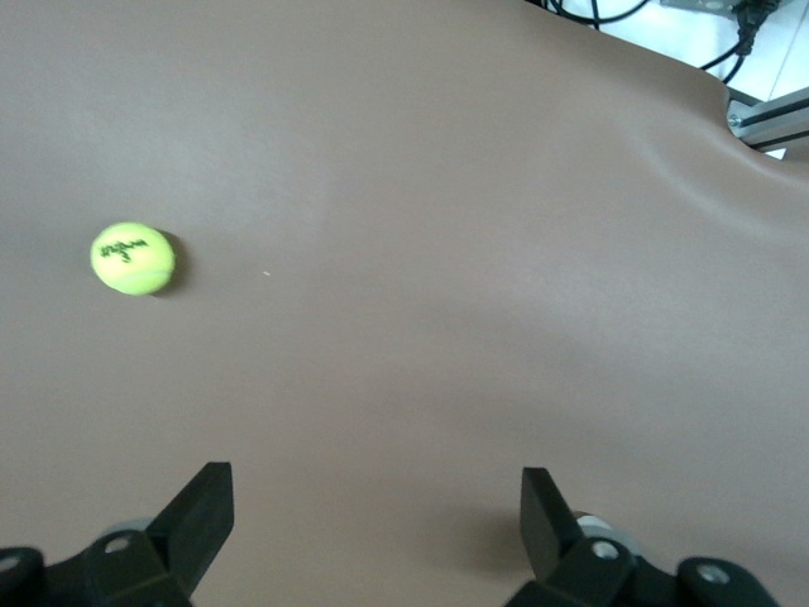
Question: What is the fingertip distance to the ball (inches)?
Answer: approx. 15.3 inches

